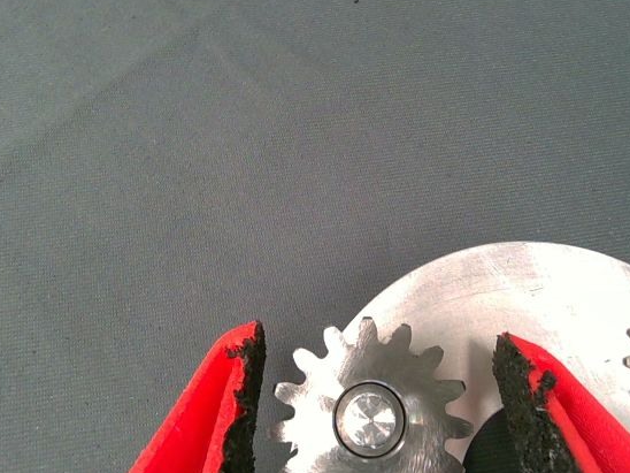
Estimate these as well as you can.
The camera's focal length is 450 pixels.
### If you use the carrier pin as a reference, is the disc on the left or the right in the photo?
Right

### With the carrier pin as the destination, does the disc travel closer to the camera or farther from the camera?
Closer

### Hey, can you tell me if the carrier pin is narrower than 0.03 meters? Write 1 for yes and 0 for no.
1

